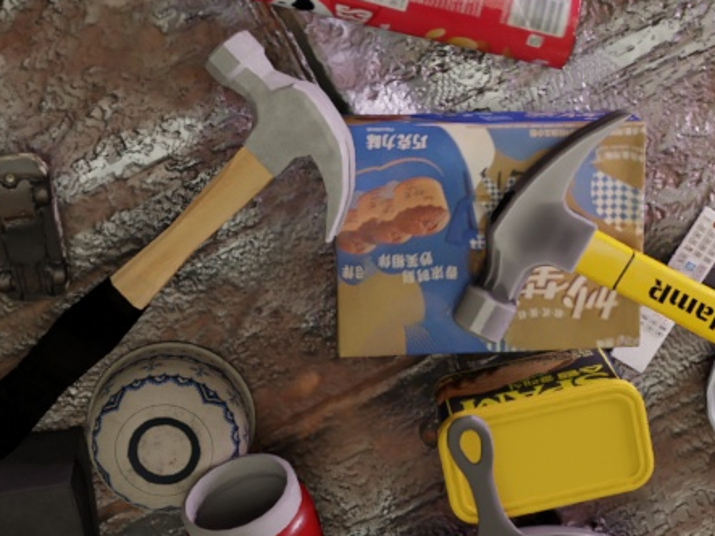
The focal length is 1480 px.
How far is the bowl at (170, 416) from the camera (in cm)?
100.0
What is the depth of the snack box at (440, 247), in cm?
98.9
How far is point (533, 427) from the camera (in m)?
0.97
